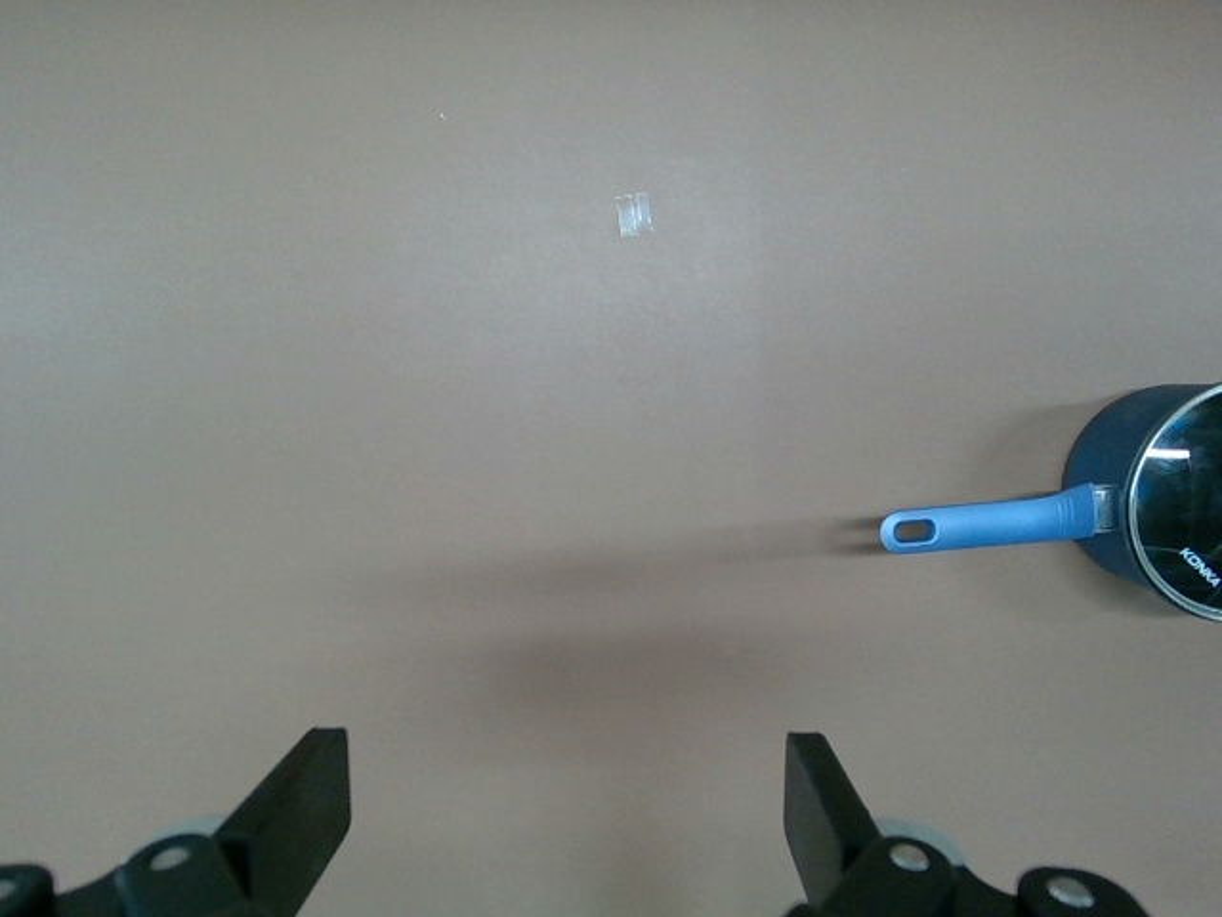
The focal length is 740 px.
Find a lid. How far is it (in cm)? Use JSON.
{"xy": [1177, 478], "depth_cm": 49.3}
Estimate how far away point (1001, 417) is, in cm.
57.6
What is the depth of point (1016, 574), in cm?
58.9
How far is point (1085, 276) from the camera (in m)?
0.564
